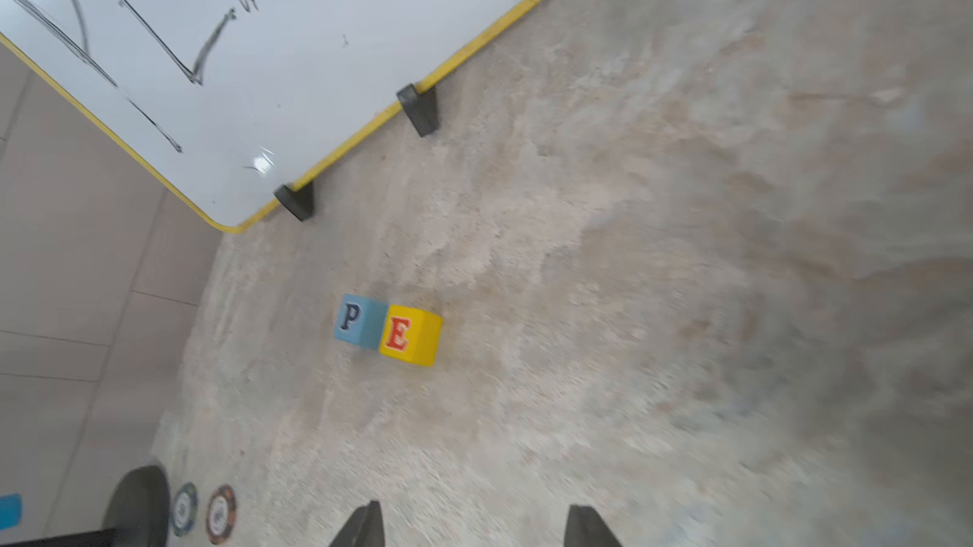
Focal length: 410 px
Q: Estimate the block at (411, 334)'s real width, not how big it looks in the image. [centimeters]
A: I'd say 3.5 cm.
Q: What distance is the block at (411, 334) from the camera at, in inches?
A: Maybe 9.7 in.
